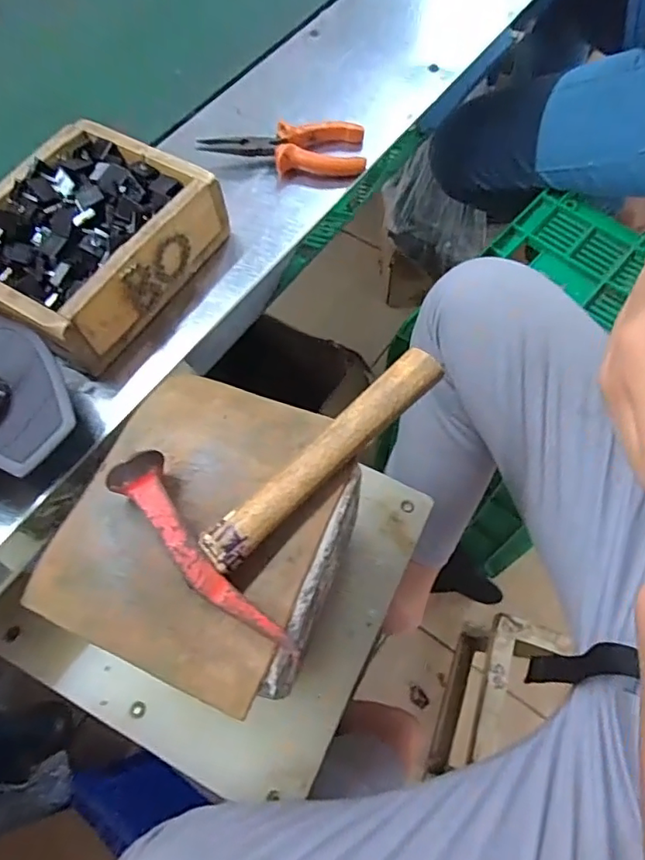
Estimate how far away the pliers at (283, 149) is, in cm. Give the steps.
Edges: (196, 146), (361, 146)
True span across the line of sight: about 15.8 cm
Span in the image = 361 - 196 = 165 px
Focal length: about 540 px
Depth = focal length * true span / span in the image = 540 * 15.8 / 165 = 51.7 cm
